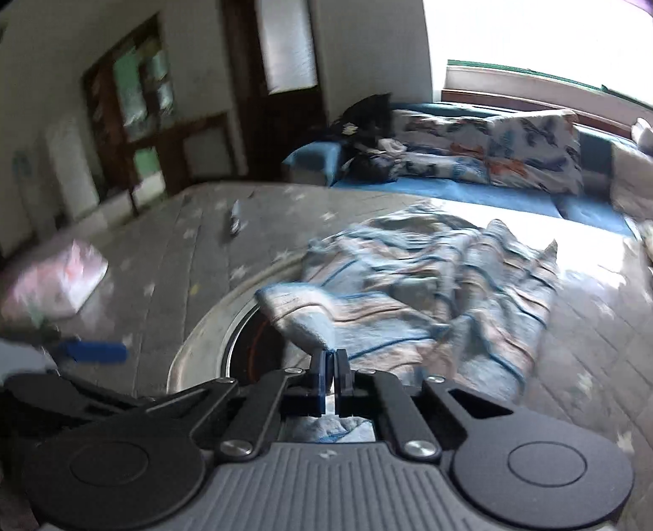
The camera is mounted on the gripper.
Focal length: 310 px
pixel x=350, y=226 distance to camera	44.8 cm
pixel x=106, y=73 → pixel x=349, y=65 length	366.1 cm
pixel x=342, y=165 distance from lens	150.8 cm
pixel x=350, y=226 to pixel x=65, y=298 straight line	43.4 cm
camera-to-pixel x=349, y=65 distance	180.2 cm
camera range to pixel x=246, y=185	67.9 cm
